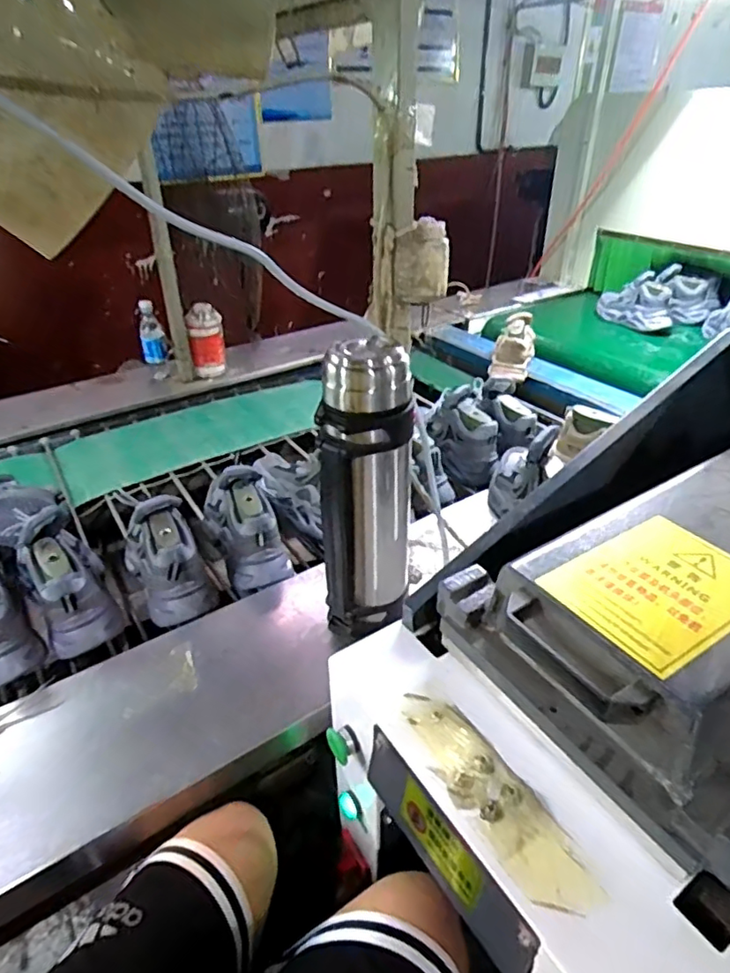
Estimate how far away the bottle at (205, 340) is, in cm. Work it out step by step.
Endpoints: (200, 302), (213, 378)
Actual size ~ 21.0 cm
Size in the image = sqrt((213 - 200)**2 + (378 - 302)**2) = 77 px
Focal length ~ 580 px
Distance from the camera = focal length * actual size / size in the image = 580 * 21.0 / 77 = 158.2 cm
